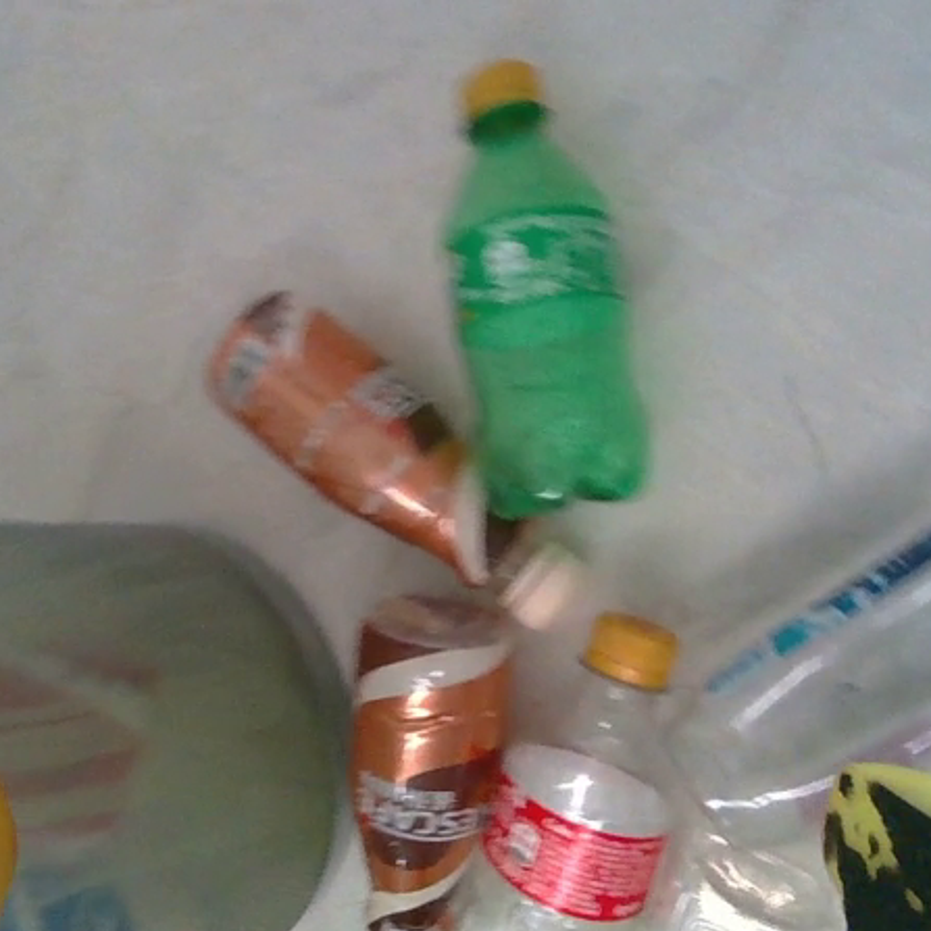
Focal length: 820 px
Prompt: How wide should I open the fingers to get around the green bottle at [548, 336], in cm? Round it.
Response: 6 cm

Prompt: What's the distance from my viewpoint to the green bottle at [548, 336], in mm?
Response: 267 mm

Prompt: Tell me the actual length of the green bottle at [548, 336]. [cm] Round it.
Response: 16 cm

